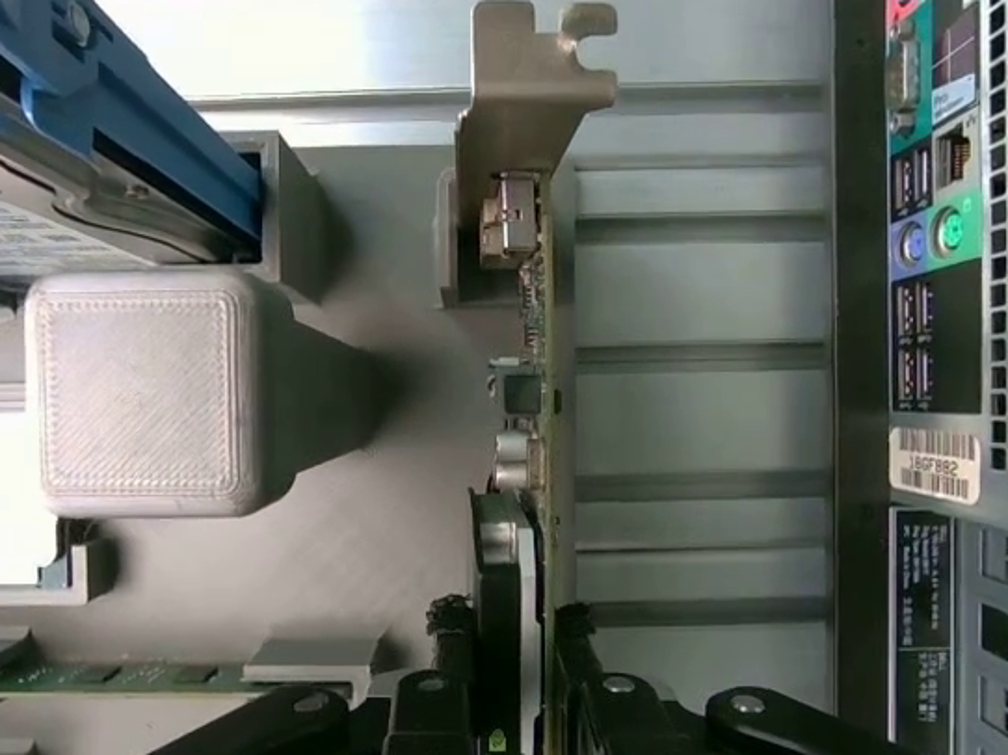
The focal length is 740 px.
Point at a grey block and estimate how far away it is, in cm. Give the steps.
Pixel: (145, 391)
Endpoints: (197, 269), (211, 518)
Span in the image = sqrt((211 - 197)^2 + (518 - 269)^2) = 249 px
Physical span: about 2.8 cm
Distance from the camera = focal length * physical span / span in the image = 740 * 2.8 / 249 = 8.3 cm
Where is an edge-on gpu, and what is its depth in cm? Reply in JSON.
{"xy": [525, 408], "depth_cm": 15.2}
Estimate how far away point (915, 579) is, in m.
0.209
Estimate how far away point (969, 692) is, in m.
0.204
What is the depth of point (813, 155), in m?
0.222
